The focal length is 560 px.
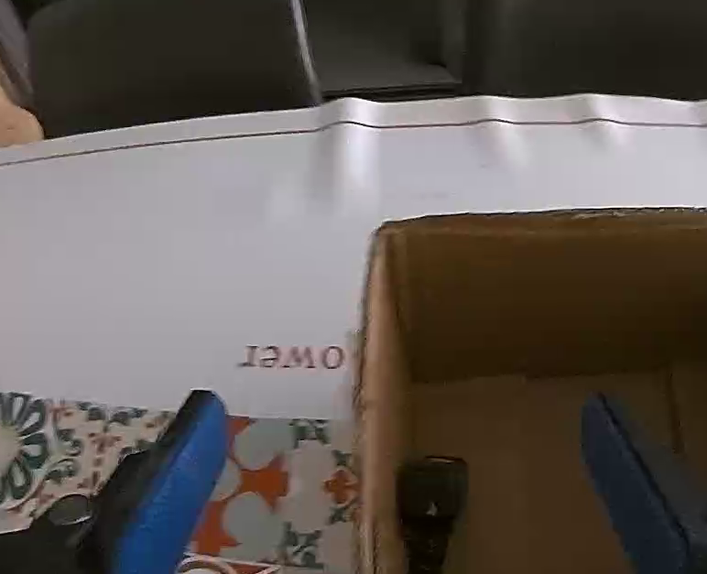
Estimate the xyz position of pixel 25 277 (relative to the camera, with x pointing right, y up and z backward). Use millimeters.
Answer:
(-302, 4, -455)

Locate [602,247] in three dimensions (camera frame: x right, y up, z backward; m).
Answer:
(0.098, 0.015, -0.206)

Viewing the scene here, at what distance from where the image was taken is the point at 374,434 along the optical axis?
0.597 feet

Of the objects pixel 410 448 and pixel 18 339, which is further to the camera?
pixel 18 339

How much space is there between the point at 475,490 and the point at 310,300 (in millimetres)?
173

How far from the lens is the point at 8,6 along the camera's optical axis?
1320 mm

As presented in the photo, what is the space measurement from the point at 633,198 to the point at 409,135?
7.68 inches

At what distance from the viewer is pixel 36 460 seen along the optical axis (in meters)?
0.354

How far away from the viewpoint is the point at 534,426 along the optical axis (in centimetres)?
30.3

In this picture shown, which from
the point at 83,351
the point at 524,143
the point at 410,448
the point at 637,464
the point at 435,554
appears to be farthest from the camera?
the point at 524,143

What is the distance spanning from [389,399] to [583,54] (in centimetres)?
54.2

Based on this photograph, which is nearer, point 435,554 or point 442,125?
point 435,554

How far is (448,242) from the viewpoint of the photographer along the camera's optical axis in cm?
21.4

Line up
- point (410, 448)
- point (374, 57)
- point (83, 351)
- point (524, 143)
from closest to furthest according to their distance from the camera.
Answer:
1. point (410, 448)
2. point (83, 351)
3. point (524, 143)
4. point (374, 57)

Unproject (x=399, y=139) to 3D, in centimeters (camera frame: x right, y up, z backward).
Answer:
(3.9, 12.6, -46.8)

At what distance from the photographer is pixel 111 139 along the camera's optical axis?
542 mm

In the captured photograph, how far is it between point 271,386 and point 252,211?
0.514 ft

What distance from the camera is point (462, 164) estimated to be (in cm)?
44.2

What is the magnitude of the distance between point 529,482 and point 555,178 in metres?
0.244

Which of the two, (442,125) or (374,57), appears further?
(374,57)

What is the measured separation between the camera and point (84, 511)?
7.8 cm

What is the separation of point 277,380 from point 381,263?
6.97 inches

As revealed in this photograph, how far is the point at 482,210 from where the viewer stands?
1.358ft
